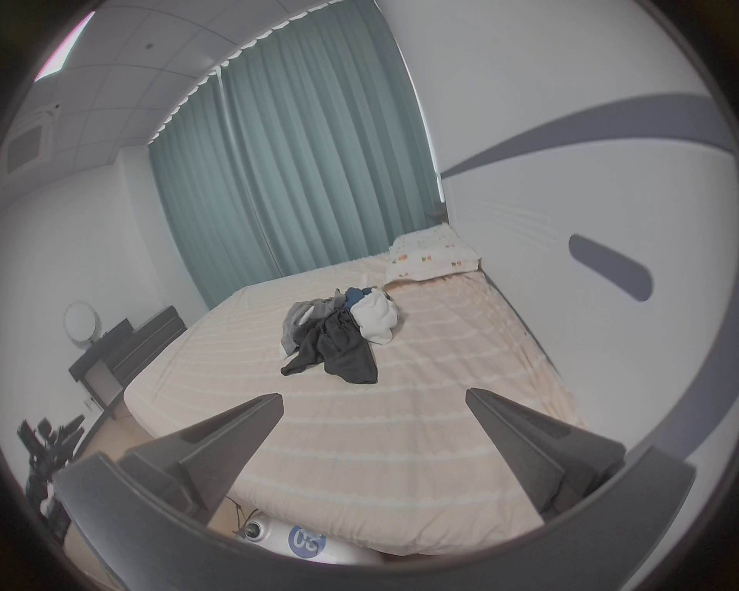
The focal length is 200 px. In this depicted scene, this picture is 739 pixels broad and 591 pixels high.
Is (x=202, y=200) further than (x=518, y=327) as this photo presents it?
Yes

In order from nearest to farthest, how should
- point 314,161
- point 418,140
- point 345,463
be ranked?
point 345,463 → point 418,140 → point 314,161

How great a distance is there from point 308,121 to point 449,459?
2.154 m

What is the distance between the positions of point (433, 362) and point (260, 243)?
2113 mm

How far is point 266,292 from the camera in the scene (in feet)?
4.666

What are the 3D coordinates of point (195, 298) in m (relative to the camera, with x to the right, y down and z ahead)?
(-2.581, 0.033, 2.386)

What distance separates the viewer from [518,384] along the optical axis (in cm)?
32.4

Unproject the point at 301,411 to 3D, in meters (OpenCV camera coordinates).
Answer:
(-0.164, 0.281, 0.431)

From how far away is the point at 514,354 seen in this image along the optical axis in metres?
0.390

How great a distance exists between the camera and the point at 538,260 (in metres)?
0.326

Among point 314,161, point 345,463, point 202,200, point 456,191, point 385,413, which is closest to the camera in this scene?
point 345,463

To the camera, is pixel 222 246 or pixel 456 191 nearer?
pixel 456 191

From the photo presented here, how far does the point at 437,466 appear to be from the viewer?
25.2 centimetres

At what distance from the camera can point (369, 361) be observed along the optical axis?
0.515 metres

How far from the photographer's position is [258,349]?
0.742 meters

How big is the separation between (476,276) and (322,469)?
2.571ft

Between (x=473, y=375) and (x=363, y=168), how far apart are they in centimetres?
167.1

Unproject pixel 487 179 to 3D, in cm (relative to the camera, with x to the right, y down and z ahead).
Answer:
(34.9, -34.2, 48.2)

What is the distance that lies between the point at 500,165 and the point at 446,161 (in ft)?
2.444

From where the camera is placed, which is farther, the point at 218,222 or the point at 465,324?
the point at 218,222

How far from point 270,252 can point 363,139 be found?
1.425 metres

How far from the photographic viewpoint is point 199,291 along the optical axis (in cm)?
247.4

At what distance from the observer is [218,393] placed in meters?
0.547
